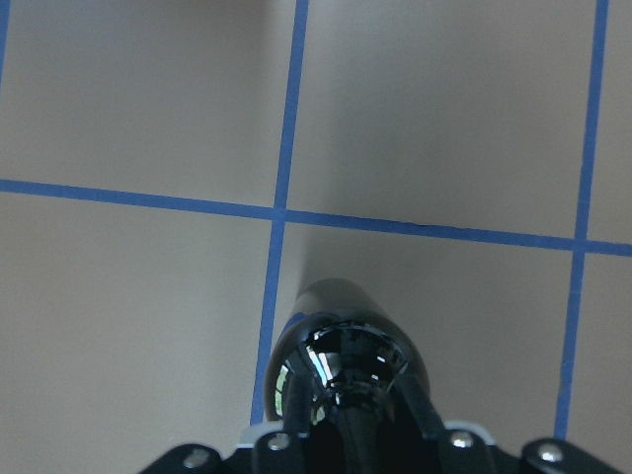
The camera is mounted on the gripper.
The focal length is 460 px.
Q1. farther from camera: pixel (114, 100) or pixel (397, 451)? Reply in plain English.
A1. Pixel (114, 100) lies farther out.

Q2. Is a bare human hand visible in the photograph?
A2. No, no bare human hand is visible in the photograph.

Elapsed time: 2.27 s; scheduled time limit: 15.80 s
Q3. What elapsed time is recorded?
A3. 2.27 s

Q4. What's the depth to the point at (346, 350)? Reply in plain English.
A4. The depth is 18.7 centimetres.

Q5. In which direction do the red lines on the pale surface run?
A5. The lines on the pale surface are blue rather than red, and they cross one another in a grid.

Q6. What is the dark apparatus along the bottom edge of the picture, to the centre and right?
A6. It appears to be the robot's gripper or hand-held gripper, with visible fasteners.

